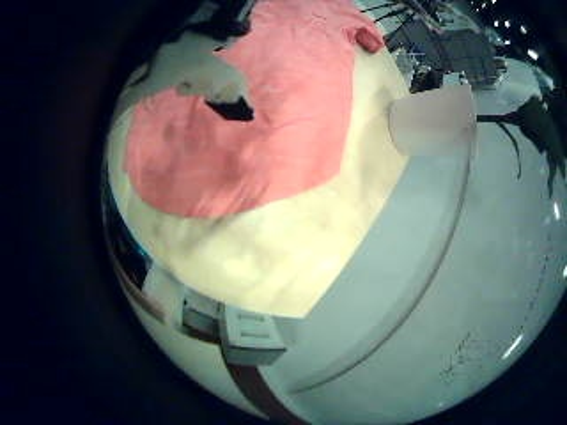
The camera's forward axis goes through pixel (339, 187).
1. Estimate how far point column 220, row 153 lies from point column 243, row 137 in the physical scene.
Roughly 0.035 m in a straight line.
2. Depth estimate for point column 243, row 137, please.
0.139 m or so.
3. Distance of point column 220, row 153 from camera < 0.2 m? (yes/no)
yes
